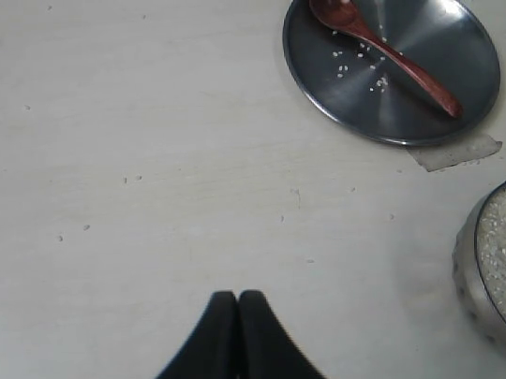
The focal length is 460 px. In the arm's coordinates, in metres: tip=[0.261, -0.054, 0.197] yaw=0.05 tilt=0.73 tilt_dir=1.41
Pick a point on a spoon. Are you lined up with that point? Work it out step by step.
Spoon: at (338, 14)
Spot straight below the gripper: (177, 356)
Offset right in the picture ≈ 0.141 m
Offset up in the picture ≈ 0.313 m
Picture right, in the arm's axes = (cos(yaw), sin(yaw)) = (cos(0.05), sin(0.05)) = (0.999, 0.050)
Picture up, in the arm's axes = (-sin(yaw), cos(yaw)) = (-0.050, 0.999)
Move = offset right × picture right + offset up × picture up = 0.141 × (0.999, 0.050) + 0.313 × (-0.050, 0.999) = (0.125, 0.320) m
Target = tip + move = (0.261, -0.054) + (0.125, 0.320) = (0.386, 0.266) m
Distance to move = √(0.125² + 0.320²) = 0.344 m
Lined up (within 0.02 m)? 0.344 ≥ 0.02, so no
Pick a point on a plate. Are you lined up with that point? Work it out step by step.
Plate: at (438, 33)
Spot straight below the gripper: (177, 356)
Offset right in the picture ≈ 0.243 m
Offset up in the picture ≈ 0.305 m
Picture right, in the arm's axes = (cos(yaw), sin(yaw)) = (cos(0.05), sin(0.05)) = (0.999, 0.050)
Picture up, in the arm's axes = (-sin(yaw), cos(yaw)) = (-0.050, 0.999)
Move = offset right × picture right + offset up × picture up = 0.243 × (0.999, 0.050) + 0.305 × (-0.050, 0.999) = (0.228, 0.317) m
Target = tip + move = (0.261, -0.054) + (0.228, 0.317) = (0.489, 0.263) m
Distance to move = √(0.228² + 0.317²) = 0.390 m
Lined up (within 0.02 m)? 0.390 ≥ 0.02, so no
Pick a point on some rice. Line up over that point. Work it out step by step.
Rice: at (505, 226)
Spot straight below the gripper: (177, 356)
Offset right in the picture ≈ 0.218 m
Offset up in the picture ≈ 0.085 m
Picture right, in the arm's axes = (cos(yaw), sin(yaw)) = (cos(0.05), sin(0.05)) = (0.999, 0.050)
Picture up, in the arm's axes = (-sin(yaw), cos(yaw)) = (-0.050, 0.999)
Move = offset right × picture right + offset up × picture up = 0.218 × (0.999, 0.050) + 0.085 × (-0.050, 0.999) = (0.214, 0.096) m
Target = tip + move = (0.261, -0.054) + (0.214, 0.096) = (0.475, 0.042) m
Distance to move = √(0.214² + 0.096²) = 0.235 m
Lined up to begin with (within 0.02 m)? 0.235 ≥ 0.02, so no
